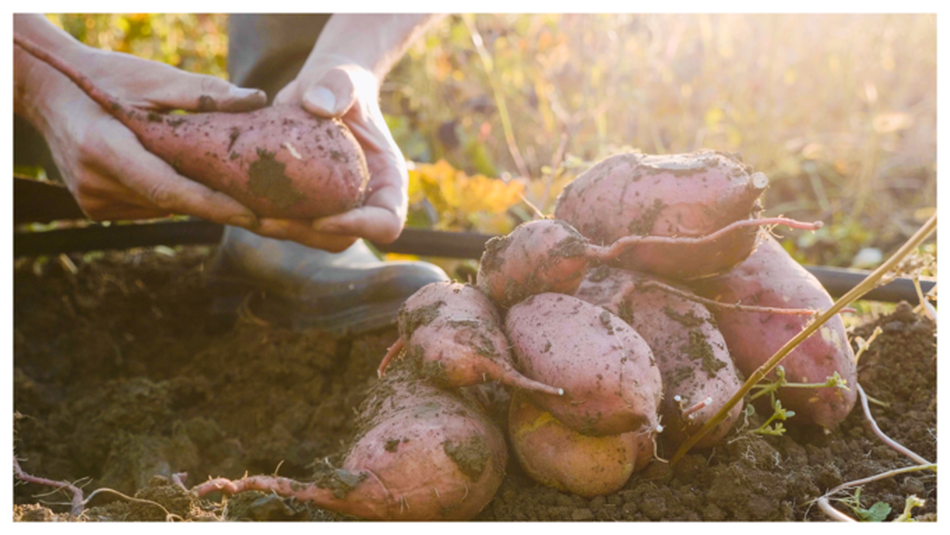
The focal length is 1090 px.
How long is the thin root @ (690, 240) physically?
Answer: approx. 5.6 inches
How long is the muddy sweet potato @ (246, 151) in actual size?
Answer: approx. 10.9 inches
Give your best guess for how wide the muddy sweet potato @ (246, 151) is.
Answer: approx. 2.6 inches
